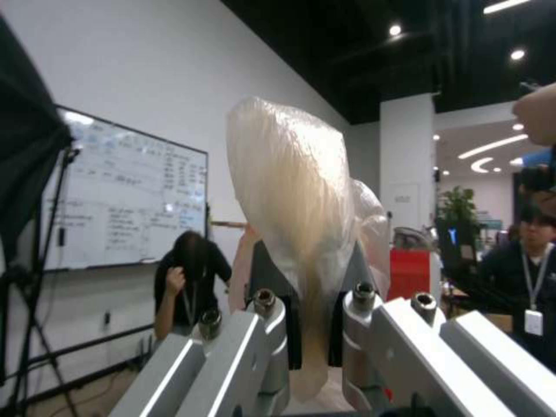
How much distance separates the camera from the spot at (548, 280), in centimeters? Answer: That's 182.7 cm.
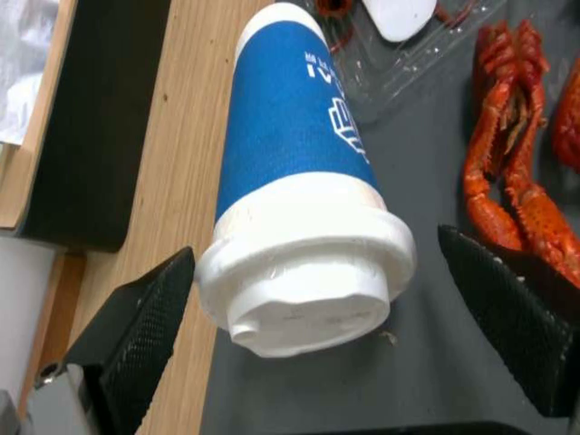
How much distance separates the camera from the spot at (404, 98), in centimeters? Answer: That's 17.7 cm.
